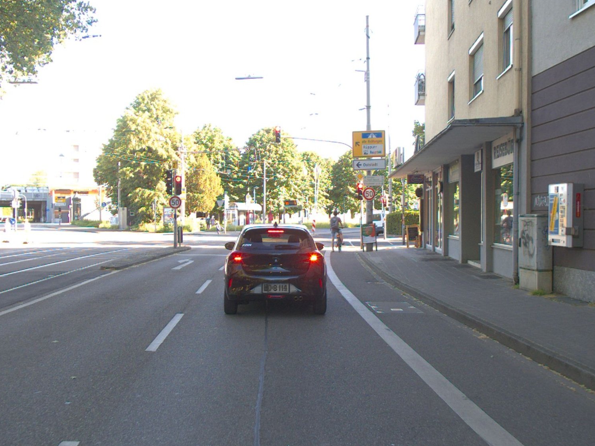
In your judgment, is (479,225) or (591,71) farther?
(479,225)

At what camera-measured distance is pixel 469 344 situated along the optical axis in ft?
26.8

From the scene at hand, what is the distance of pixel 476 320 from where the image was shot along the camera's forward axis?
9.45 meters

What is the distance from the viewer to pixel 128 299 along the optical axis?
12478 millimetres

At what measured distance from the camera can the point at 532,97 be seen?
41.3 ft

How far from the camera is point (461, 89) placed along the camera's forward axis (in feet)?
65.0

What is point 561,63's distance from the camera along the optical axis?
11.4 m

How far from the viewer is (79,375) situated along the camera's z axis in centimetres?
635

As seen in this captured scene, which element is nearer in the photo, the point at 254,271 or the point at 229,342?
the point at 229,342

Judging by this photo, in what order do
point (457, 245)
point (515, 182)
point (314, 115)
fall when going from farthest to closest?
1. point (314, 115)
2. point (457, 245)
3. point (515, 182)

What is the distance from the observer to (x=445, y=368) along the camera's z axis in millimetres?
6870

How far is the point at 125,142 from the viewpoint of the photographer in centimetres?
7002

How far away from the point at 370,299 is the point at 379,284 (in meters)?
3.15

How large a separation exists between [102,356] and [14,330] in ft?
7.84

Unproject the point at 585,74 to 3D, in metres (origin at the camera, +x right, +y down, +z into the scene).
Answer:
(4.79, -2.35, 10.61)

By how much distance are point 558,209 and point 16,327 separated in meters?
8.76

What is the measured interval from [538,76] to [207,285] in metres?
8.37

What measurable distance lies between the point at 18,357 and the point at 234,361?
94.5 inches

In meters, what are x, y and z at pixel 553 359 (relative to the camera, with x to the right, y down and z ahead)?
(2.77, 1.41, 6.89)

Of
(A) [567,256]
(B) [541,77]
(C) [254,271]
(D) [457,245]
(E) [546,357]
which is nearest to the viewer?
(E) [546,357]

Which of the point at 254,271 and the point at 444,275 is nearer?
the point at 254,271

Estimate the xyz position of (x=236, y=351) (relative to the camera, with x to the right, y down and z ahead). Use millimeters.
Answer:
(-727, 1457, 7615)

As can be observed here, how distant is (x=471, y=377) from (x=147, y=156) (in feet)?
224
